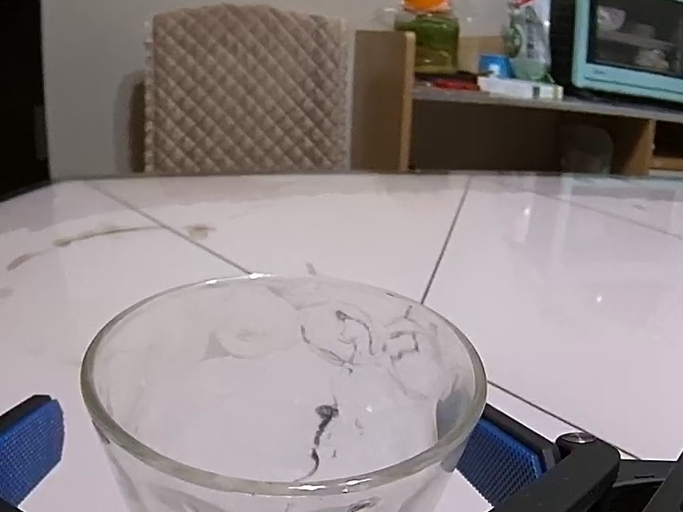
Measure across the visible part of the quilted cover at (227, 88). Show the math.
Real size ≈ 41.4 cm
Opposite edges: (145, 88), (345, 88)
Size in pixels = 345 − 145 = 200 px
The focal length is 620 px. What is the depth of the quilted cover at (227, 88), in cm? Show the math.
Depth = focal length × real size / size in pixels = 620 × 41.4 / 200 = 128.3 cm
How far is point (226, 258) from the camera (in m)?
0.423
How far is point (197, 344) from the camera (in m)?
0.150
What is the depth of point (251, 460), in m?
0.155
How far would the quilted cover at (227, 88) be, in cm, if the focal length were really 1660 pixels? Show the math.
Depth = focal length × real size / size in pixels = 1660 × 41.4 / 200 = 343.6 cm
